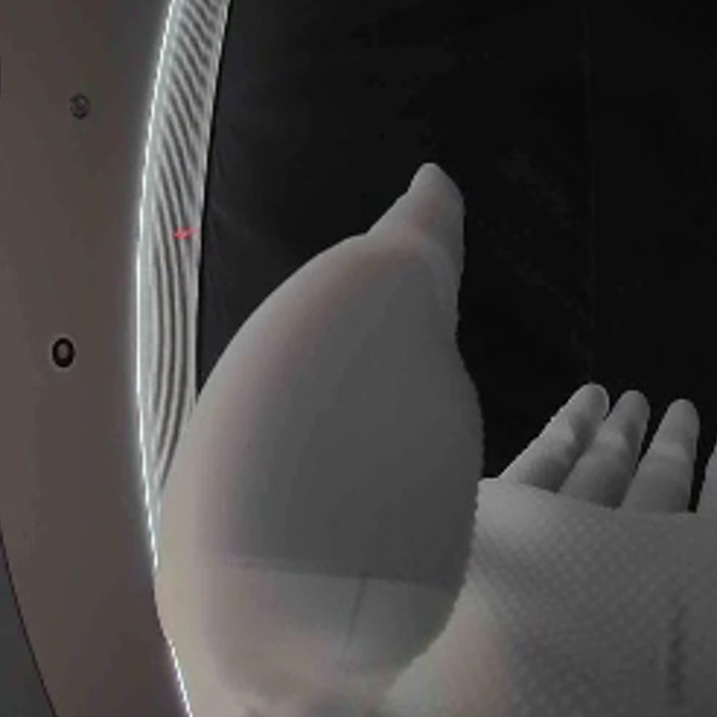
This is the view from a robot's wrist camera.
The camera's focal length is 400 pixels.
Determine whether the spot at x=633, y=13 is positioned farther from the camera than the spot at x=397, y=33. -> No.
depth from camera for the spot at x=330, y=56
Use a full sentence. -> Along the camera's viewing axis, the spot at x=330, y=56 is 81 cm out.
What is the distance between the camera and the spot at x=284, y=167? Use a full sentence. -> Looking through the camera, the spot at x=284, y=167 is about 94 cm away.
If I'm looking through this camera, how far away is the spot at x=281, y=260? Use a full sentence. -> The estimated depth of the spot at x=281, y=260 from the camera is 97 cm.
